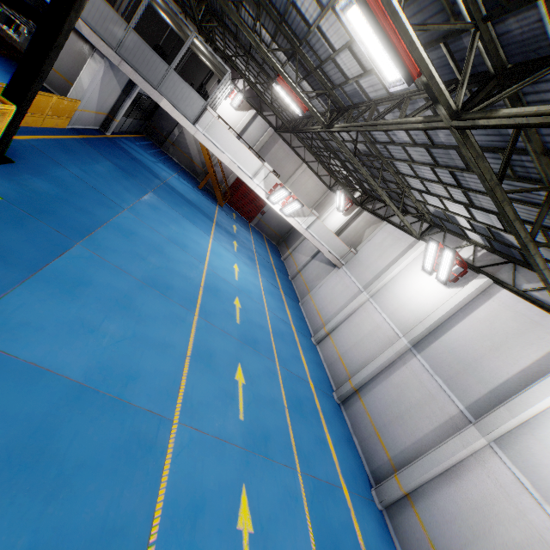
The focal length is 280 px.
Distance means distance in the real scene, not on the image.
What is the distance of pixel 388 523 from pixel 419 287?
29.5 ft

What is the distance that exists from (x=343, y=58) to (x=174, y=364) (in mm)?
10412

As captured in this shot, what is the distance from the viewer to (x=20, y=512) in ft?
11.5

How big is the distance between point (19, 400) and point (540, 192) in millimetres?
11312

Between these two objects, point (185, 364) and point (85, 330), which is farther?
point (185, 364)

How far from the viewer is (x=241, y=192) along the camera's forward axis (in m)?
27.2

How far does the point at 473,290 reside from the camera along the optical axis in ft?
34.9

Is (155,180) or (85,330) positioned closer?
(85,330)

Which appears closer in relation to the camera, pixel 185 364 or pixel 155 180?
pixel 185 364

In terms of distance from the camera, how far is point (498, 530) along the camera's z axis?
271 inches

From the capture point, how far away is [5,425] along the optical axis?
13.1ft

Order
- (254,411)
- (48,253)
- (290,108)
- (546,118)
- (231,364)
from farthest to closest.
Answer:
(290,108) > (231,364) > (254,411) > (48,253) > (546,118)

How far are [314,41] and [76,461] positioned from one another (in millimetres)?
12611

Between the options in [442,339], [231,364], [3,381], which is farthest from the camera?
[442,339]

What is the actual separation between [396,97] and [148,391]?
9.91 metres

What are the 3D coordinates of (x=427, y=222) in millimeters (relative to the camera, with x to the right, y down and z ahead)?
(8299, -2875, 14961)

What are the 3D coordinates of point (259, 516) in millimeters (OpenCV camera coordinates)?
(-333, 5054, 5766)

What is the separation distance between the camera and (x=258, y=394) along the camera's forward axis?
8.73m

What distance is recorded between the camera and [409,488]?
28.1ft

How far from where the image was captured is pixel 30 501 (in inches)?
143

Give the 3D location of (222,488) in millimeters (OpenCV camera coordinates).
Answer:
(-1082, 4371, 5629)

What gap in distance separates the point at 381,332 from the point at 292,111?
14776 mm

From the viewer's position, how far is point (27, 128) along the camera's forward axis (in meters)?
10.6
